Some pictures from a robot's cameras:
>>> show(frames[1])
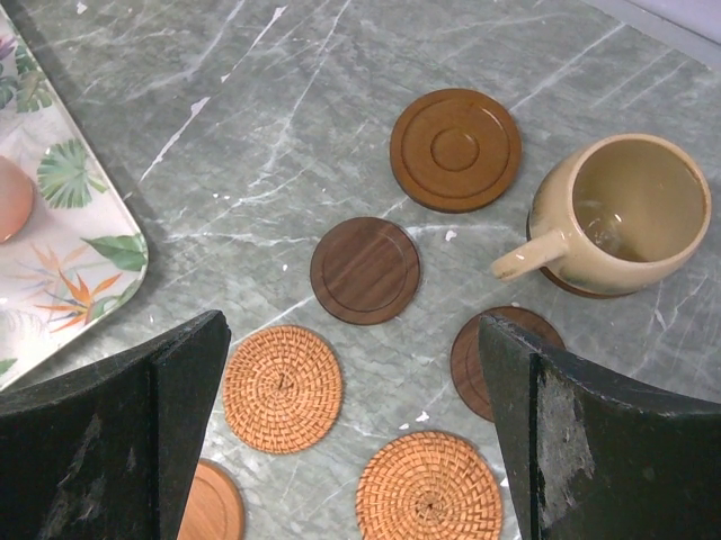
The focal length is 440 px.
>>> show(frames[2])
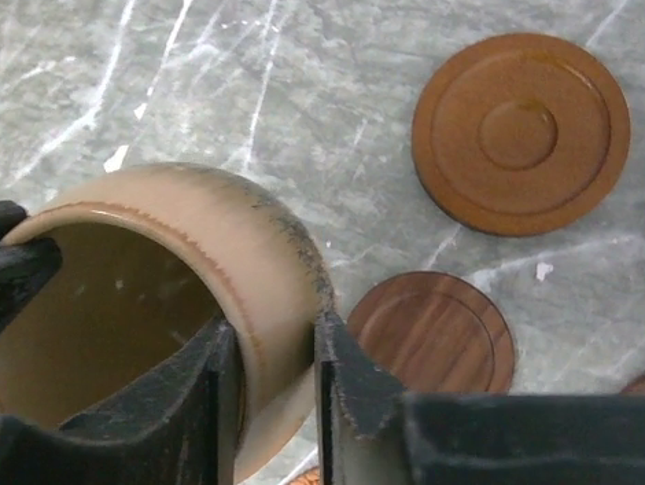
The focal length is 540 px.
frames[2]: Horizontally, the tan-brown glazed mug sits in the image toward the left.
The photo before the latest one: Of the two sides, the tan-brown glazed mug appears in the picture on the right.
